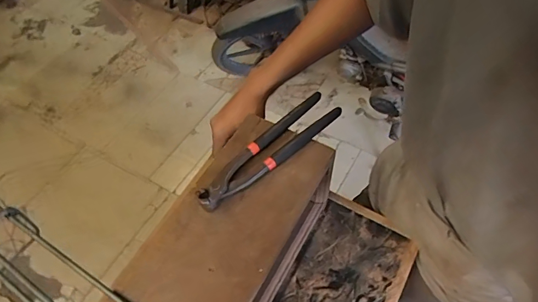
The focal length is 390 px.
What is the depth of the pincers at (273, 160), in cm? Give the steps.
Endpoints: (206, 210), (339, 107)
Actual span ≈ 21.3 cm
Span in the image = sqrt((339 - 206)^2 + (210 - 107)^2) = 168 px
Depth = focal length * actual span / span in the image = 390 * 21.3 / 168 = 49.4 cm
